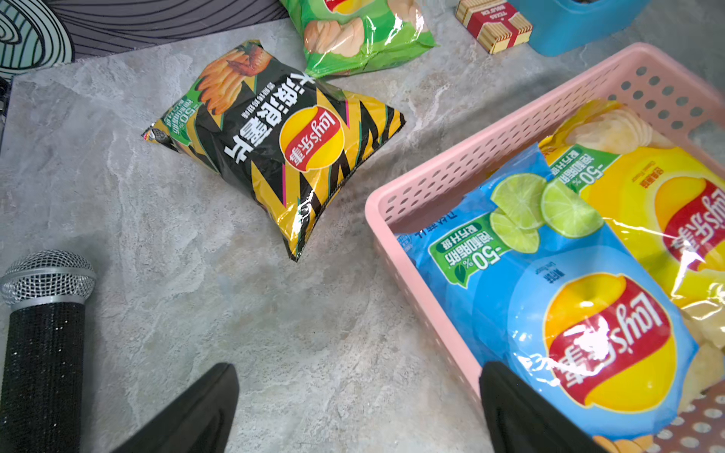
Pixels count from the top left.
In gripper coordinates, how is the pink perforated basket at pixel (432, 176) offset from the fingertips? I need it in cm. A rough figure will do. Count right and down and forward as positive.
6, -3, 15
